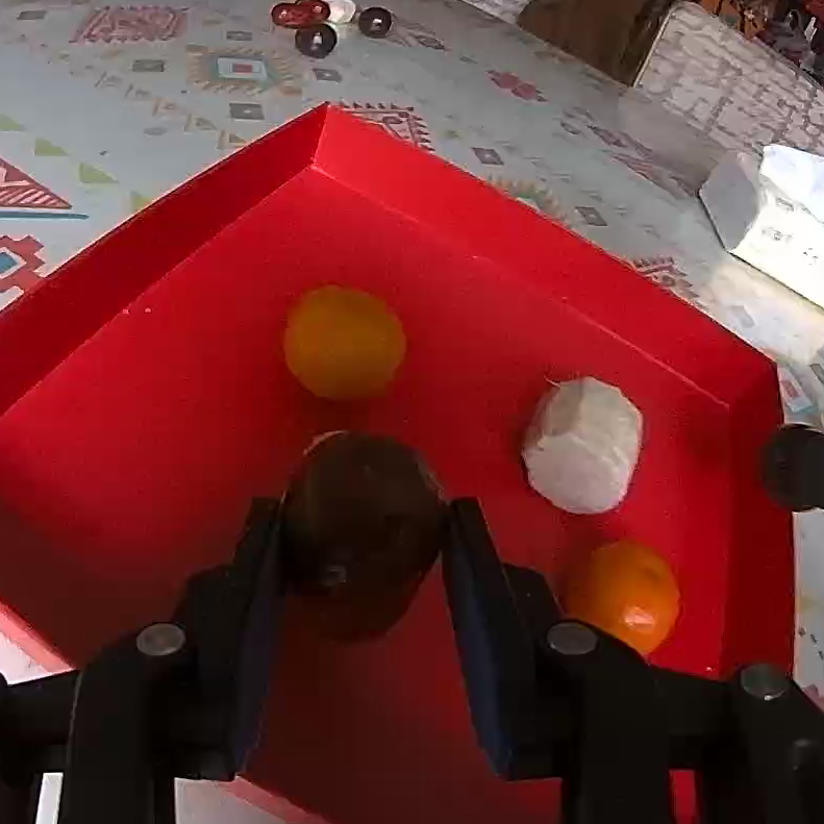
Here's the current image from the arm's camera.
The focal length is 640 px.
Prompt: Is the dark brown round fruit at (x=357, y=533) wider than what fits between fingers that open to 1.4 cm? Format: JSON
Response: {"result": true}

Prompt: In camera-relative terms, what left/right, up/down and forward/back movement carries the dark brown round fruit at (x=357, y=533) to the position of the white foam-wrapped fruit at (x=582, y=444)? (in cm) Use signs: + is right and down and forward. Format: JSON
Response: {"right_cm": 7, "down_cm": 0, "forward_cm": 8}

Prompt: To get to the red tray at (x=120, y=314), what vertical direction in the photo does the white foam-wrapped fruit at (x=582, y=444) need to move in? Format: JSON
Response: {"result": "up"}

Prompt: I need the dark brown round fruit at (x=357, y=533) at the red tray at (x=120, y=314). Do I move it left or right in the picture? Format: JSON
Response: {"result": "left"}

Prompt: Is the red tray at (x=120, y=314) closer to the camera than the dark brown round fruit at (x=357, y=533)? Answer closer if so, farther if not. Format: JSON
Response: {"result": "farther"}

